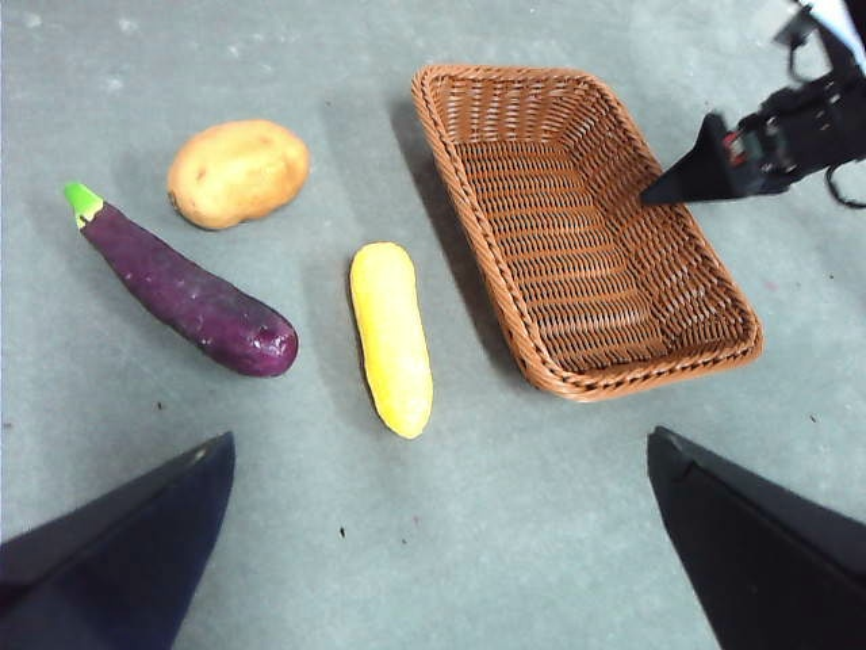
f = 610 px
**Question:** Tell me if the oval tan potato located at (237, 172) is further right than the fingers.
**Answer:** no

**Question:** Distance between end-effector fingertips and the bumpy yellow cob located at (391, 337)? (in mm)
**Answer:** It measures 245 mm.

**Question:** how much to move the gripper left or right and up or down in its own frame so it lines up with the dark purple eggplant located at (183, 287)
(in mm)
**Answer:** It's 148 mm left and 31 mm down in the gripper's frame.

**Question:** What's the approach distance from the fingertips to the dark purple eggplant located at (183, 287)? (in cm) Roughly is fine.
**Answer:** 22 cm.

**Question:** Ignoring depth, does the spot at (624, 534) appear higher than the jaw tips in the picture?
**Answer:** No.

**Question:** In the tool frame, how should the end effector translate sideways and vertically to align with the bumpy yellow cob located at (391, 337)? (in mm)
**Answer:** To line the gripper up with the bumpy yellow cob located at (391, 337) in its own frame, it should move 31 mm left and 66 mm down.

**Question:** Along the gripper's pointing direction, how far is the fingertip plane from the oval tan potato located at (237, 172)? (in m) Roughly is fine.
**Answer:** 0.28 m forward.

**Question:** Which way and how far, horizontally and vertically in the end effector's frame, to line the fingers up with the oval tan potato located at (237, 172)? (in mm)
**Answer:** The in-plane displacement from the gripper axis to the oval tan potato located at (237, 172) amounts to 129 mm left and 27 mm up.

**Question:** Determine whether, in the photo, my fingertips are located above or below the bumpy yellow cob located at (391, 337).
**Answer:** In the photo, the fingertips are below the bumpy yellow cob located at (391, 337).

